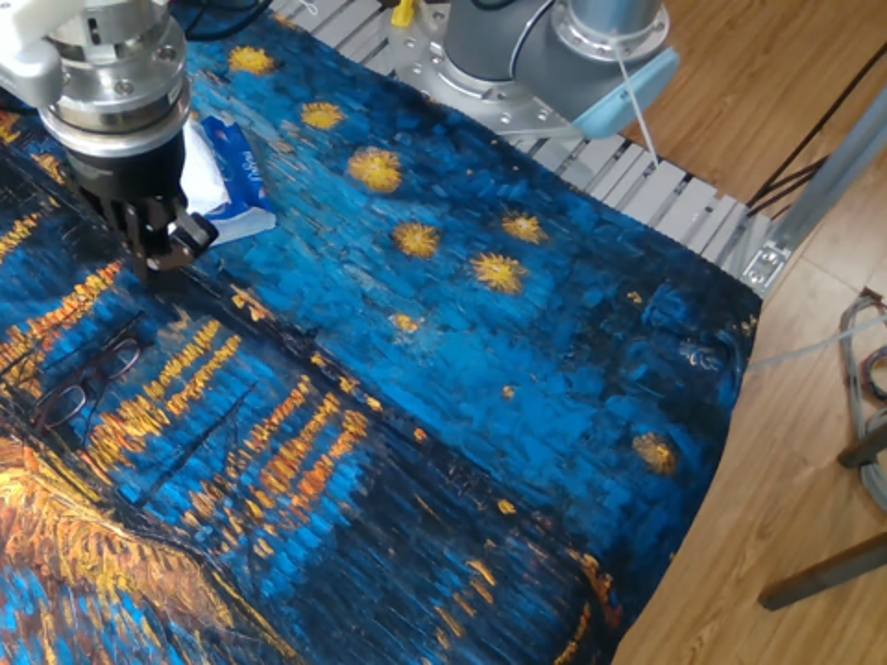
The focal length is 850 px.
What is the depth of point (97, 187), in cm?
52.0
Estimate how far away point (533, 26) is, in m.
0.891
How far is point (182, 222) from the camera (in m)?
0.555
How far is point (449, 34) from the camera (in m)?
0.987
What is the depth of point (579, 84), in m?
0.866
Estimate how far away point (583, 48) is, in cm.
83.1
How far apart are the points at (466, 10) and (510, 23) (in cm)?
5.6
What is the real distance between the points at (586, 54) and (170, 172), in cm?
49.7
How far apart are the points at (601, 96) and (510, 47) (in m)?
0.117
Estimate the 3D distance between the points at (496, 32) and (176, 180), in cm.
52.7
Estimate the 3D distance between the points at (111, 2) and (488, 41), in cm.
61.2
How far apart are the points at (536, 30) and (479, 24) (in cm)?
7.0
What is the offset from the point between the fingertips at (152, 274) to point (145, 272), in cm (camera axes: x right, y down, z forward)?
-0.1, 0.0, -2.1
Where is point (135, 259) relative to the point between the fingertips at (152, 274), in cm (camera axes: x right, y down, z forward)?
-0.7, -0.9, -2.7
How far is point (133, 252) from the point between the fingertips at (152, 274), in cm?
3.8
